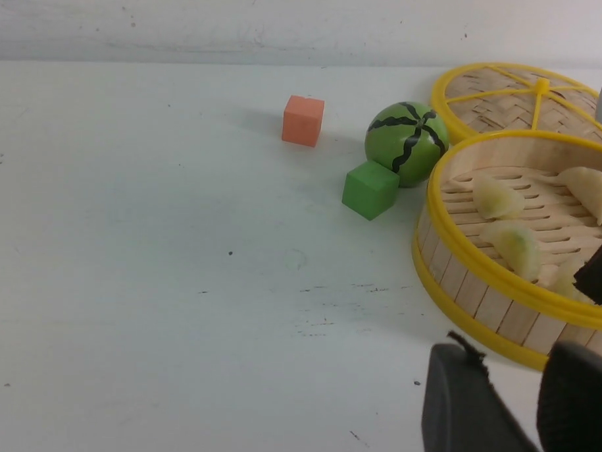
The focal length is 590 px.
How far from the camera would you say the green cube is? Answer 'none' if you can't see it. 51.3 cm
